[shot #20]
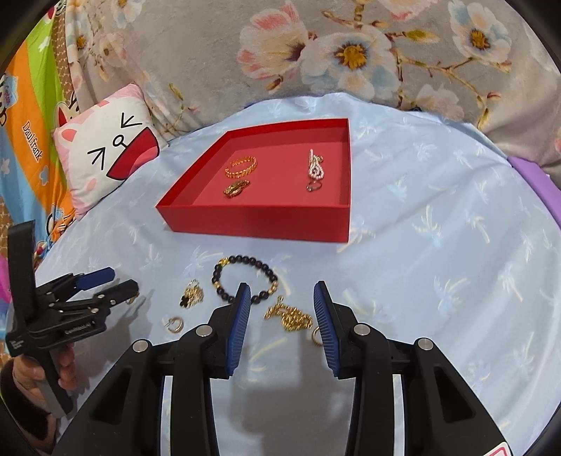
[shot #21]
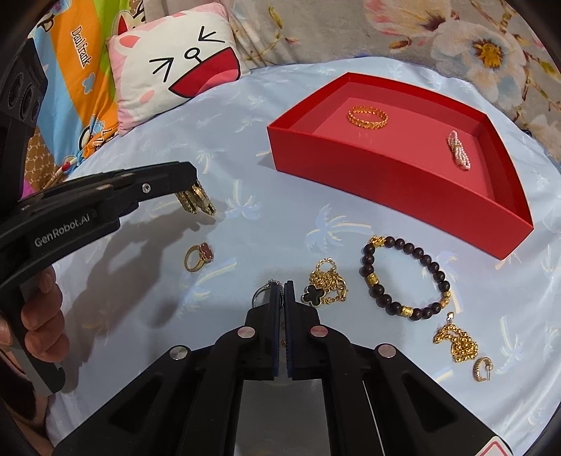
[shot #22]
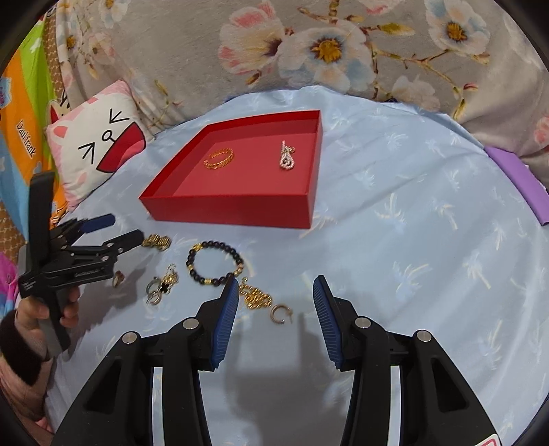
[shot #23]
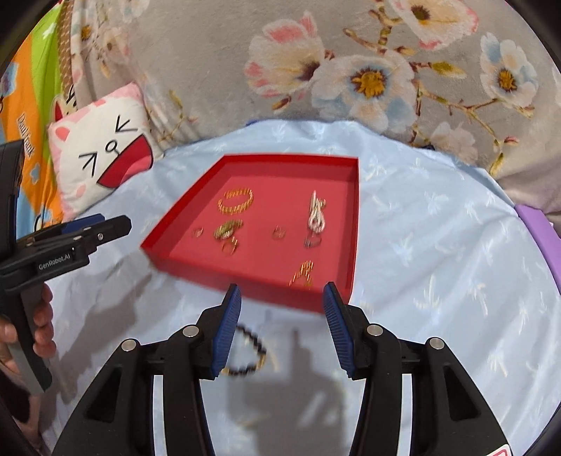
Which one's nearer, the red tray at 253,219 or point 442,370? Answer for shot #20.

Point 442,370.

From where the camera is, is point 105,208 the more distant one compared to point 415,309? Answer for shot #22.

yes

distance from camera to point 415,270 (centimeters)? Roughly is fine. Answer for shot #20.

Estimated at 18 centimetres.

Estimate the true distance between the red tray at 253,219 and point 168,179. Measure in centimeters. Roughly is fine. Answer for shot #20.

Looks like 30 centimetres.

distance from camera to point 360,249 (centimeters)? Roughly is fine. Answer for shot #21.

It's 15 centimetres away.

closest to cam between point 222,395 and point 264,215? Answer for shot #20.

Should be point 222,395.

